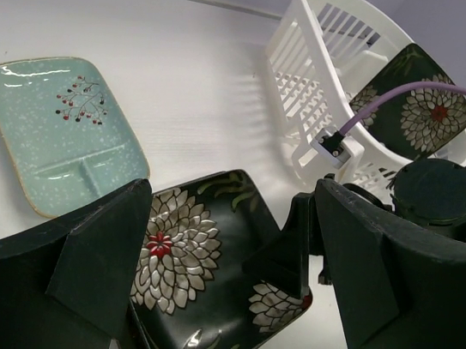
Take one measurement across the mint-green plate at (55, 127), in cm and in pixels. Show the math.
Actual span: about 13.3 cm
Edges: (7, 149), (116, 102)
Span in the image = sqrt((116 - 7)^2 + (149 - 102)^2) = 119 px
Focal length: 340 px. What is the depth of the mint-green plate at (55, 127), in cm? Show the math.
Distance = focal length * actual span / span in the image = 340 * 13.3 / 119 = 38.0 cm
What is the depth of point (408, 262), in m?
0.066
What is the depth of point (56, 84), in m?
0.411
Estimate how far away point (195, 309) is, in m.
0.350
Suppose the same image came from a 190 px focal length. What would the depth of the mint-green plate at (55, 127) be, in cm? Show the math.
Distance = focal length * actual span / span in the image = 190 * 13.3 / 119 = 21.2 cm
